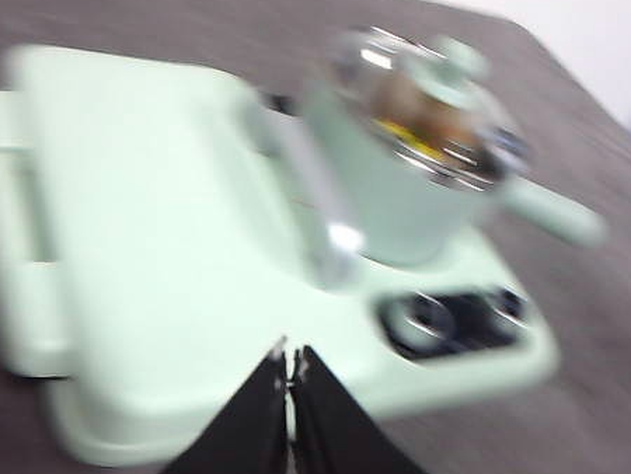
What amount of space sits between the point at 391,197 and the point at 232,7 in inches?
15.89

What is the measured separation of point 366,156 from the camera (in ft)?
1.313

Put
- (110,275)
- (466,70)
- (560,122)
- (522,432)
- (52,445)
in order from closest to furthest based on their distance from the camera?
1. (110,275)
2. (52,445)
3. (466,70)
4. (522,432)
5. (560,122)

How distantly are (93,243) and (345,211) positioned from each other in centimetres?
13.5

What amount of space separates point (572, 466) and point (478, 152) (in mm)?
242

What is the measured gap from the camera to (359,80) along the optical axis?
43.0 centimetres

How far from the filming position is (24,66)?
37.2cm

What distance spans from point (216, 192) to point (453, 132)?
17.1 cm

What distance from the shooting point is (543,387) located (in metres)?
0.524

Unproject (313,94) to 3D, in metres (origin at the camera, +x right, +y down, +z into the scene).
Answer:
(-0.001, -0.098, 0.435)

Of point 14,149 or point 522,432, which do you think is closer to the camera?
point 14,149

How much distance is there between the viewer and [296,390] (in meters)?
0.106

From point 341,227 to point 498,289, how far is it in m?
0.171

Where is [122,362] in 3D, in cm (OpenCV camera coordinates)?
(-8.4, 5.5, 27.9)

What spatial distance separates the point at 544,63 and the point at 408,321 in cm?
78.2

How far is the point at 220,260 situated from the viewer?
33.9 cm

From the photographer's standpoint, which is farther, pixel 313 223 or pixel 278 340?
pixel 313 223

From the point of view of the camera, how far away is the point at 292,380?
10.9 cm

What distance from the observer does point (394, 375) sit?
1.258ft

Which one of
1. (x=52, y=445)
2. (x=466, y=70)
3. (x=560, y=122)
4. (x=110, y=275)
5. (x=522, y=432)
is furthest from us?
(x=560, y=122)

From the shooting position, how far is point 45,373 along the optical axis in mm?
285

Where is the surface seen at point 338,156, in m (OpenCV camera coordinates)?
(0.015, -0.053, 0.414)

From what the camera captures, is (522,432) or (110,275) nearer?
(110,275)
